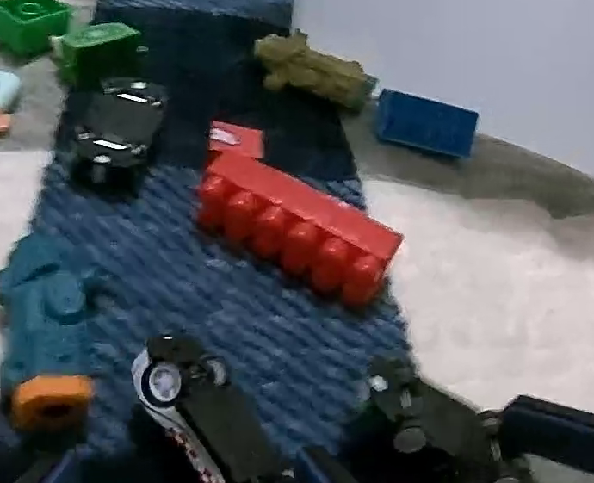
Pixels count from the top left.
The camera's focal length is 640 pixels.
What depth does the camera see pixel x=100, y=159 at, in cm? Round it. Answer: Looks like 23 centimetres.
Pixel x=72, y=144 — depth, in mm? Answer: That's 229 millimetres.
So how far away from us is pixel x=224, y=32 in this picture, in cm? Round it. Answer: Looks like 35 centimetres.
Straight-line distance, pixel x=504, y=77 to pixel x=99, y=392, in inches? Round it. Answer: I get 10 inches.
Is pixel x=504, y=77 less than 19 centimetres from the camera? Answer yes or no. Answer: no
